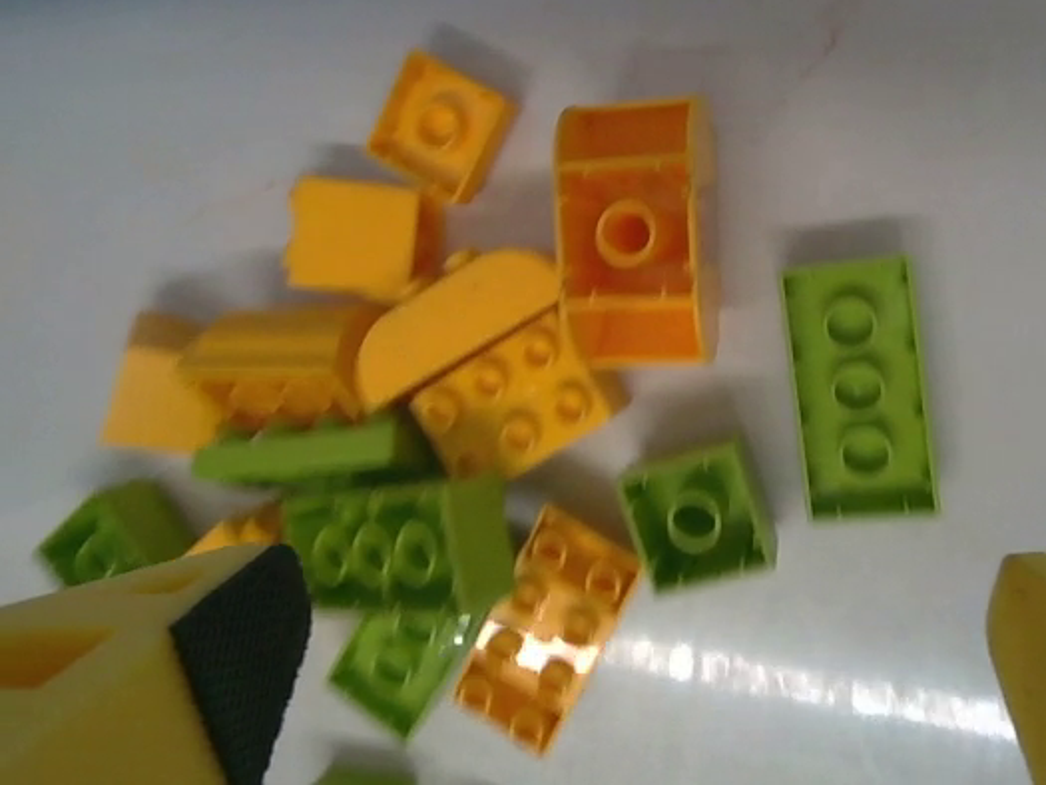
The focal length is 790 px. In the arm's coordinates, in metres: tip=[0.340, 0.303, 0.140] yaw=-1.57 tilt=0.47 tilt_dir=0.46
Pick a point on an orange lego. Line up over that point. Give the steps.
Orange lego: at (441, 128)
Spot straight below the gripper: (742, 413)
Gap right in the picture ≈ -0.082 m
Gap up in the picture ≈ 0.077 m
Picture right, in the arm's axes = (cos(yaw), sin(yaw)) = (cos(-1.57), sin(-1.57)) = (0.001, -1.000)
Picture up, in the arm's axes = (-sin(yaw), cos(yaw)) = (1.000, 0.001)
Move = gap right × picture right + gap up × picture up = -0.082 × (0.001, -1.000) + 0.077 × (1.000, 0.001) = (0.077, 0.082) m
Target = tip + move = (0.340, 0.303) + (0.077, 0.082) = (0.417, 0.385) m
Distance to move = √(0.077² + 0.082²) = 0.112 m
Lined up before moving (within 0.02 m)? 0.112 ≥ 0.02, so no
